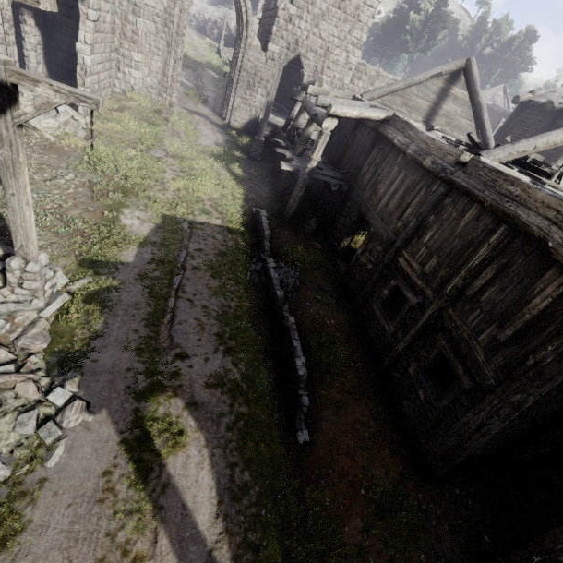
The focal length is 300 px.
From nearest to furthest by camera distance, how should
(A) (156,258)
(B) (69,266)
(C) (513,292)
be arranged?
(C) (513,292) → (B) (69,266) → (A) (156,258)

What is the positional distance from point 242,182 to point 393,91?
8.79 metres

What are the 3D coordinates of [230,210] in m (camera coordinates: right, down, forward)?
(-2.19, -3.02, 12.57)

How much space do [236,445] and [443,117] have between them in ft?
60.7

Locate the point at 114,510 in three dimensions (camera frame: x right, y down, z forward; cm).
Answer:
(-260, 357, 467)

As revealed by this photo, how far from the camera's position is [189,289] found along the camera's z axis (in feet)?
28.2

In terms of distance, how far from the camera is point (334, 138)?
15.4m

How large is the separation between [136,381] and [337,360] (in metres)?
5.31

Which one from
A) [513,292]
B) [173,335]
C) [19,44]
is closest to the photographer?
[513,292]

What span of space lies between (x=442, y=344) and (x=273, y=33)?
67.1 ft

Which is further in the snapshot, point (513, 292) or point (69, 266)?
point (69, 266)

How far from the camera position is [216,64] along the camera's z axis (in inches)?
1294

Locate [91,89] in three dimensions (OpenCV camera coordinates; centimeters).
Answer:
(-915, -928, 1420)

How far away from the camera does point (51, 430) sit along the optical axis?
5.01 meters

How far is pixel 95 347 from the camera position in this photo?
641 centimetres

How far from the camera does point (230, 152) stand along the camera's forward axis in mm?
15608

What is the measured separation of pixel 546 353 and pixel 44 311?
32.6 ft

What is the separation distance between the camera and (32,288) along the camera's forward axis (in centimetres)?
630

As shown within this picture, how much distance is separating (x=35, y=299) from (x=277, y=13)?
804 inches

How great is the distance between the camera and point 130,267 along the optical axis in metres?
8.42

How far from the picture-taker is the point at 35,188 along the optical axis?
31.5 ft

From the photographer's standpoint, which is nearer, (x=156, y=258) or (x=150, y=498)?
(x=150, y=498)

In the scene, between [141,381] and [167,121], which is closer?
[141,381]
